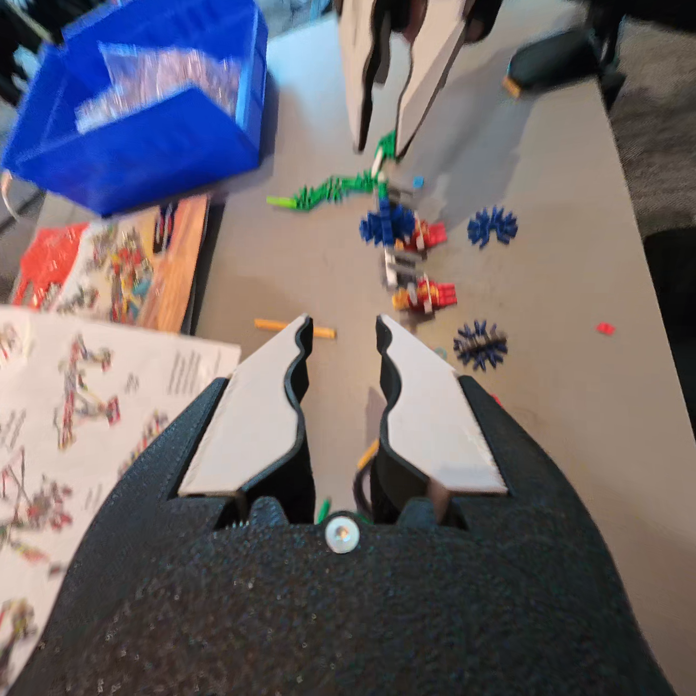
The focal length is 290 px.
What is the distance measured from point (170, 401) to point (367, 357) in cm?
14.6

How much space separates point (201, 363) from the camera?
181mm

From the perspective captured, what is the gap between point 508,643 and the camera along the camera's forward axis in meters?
0.040

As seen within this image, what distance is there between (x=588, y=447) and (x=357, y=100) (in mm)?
264

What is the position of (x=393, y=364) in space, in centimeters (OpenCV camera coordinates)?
(1.6, 0.6, 10.0)

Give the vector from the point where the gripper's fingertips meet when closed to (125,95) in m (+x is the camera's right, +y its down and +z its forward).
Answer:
(-0.275, -0.296, 0.209)

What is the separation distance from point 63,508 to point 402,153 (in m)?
0.273

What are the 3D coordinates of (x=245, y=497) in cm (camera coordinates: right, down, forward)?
(-2.2, 3.2, 6.2)

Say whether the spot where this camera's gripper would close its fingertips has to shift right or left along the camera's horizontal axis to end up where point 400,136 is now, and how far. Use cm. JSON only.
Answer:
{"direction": "right", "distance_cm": 3.2}

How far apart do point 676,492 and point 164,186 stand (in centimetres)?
55.2

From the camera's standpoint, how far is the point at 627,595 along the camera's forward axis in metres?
0.166

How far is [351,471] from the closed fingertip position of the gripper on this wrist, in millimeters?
137

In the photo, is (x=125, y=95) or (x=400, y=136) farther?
(x=125, y=95)

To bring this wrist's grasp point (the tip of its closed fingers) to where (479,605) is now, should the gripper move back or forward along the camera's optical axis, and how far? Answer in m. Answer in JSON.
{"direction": "back", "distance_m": 0.109}

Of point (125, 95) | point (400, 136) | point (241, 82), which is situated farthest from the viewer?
point (125, 95)

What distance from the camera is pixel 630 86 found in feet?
3.220

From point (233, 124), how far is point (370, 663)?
0.385 metres

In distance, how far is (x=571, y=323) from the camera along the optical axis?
0.689ft

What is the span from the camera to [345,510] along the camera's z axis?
21.9 centimetres

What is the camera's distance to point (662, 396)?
0.604ft

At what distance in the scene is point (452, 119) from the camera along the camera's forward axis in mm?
287

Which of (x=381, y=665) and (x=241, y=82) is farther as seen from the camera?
(x=241, y=82)

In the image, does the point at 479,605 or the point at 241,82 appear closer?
the point at 479,605

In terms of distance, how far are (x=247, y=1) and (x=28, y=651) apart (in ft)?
1.947

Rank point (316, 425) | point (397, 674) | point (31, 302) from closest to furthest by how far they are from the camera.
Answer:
point (397, 674), point (316, 425), point (31, 302)

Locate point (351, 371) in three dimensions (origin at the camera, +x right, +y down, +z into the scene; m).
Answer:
(0.003, 0.020, 0.251)

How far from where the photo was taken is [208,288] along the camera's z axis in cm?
32.6
